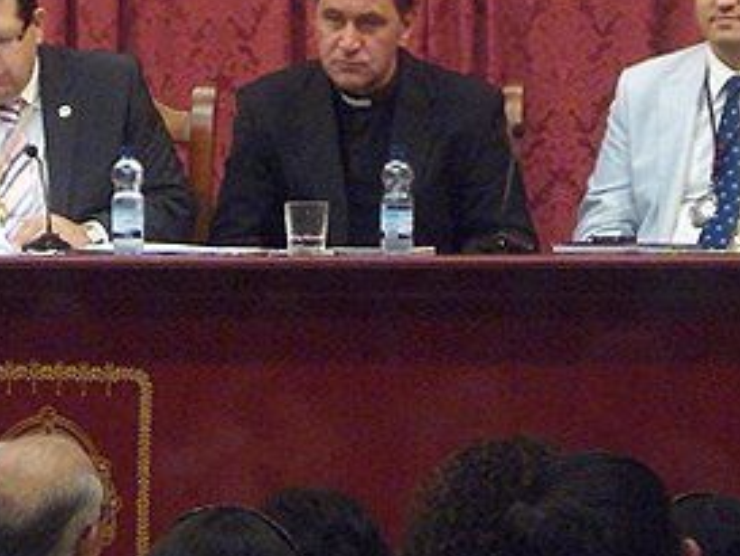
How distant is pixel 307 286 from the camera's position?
10424 mm

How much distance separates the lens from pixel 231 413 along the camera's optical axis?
1046cm

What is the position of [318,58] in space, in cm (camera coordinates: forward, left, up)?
(1431, 13, 57)

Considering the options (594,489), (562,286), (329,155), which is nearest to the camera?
(594,489)

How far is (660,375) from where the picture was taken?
10345mm

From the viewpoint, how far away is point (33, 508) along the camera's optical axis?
7.45 metres

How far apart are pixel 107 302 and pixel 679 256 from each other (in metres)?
1.09

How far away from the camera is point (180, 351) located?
10.5 metres

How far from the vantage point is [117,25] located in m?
14.8

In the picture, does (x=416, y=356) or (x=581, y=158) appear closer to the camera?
(x=416, y=356)

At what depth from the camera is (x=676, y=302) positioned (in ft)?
34.0

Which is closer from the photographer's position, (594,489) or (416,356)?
(594,489)

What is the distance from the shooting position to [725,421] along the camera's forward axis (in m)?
10.3

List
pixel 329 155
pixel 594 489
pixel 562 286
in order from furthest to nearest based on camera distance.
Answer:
pixel 329 155
pixel 562 286
pixel 594 489

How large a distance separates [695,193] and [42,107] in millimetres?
1523

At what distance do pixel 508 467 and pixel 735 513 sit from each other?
432mm

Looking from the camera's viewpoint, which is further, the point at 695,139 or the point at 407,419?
the point at 695,139

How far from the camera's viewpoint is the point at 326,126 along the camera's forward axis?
13.0 meters

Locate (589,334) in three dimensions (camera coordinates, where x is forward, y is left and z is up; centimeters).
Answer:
(1038, -41, -11)

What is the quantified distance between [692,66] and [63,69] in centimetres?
149

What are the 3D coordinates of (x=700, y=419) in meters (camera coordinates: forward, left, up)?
(10.33, -0.61, -0.26)

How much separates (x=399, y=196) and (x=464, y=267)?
1169 millimetres

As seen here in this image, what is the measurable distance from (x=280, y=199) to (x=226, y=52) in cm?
193
